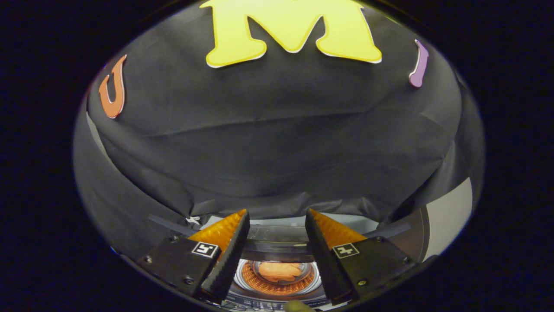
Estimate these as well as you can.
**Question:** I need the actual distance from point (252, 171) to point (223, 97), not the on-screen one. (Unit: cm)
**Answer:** It's about 33.1 centimeters.

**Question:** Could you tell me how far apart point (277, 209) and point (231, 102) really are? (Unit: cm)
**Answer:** approx 82.4 centimeters

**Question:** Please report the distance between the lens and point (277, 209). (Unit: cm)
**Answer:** It's 88.8 centimeters away.

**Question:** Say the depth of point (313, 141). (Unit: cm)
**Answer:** I'd estimate 40.8 centimeters.

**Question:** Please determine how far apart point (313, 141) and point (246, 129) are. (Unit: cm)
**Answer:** They're about 19.8 centimeters apart.

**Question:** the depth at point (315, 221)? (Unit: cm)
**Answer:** The camera is 11.9 centimeters from point (315, 221).

